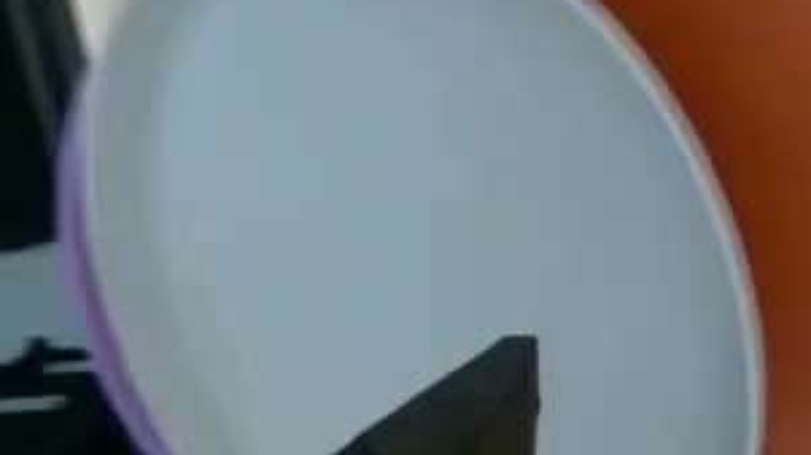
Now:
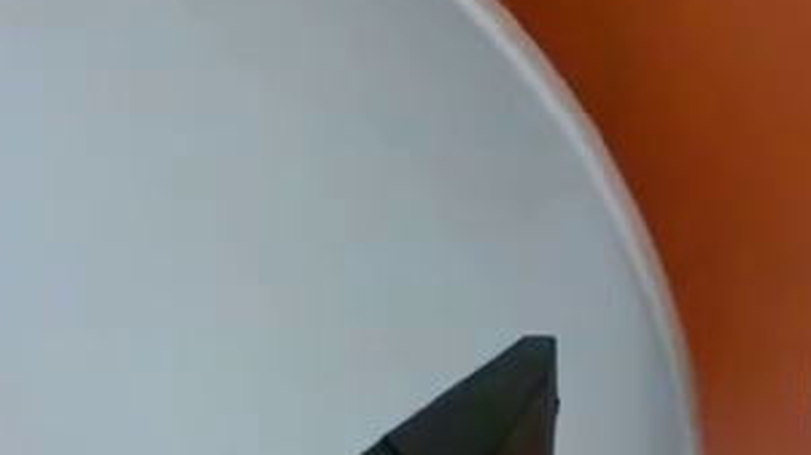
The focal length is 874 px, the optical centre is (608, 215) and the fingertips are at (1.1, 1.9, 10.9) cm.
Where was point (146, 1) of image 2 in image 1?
[362, 35]
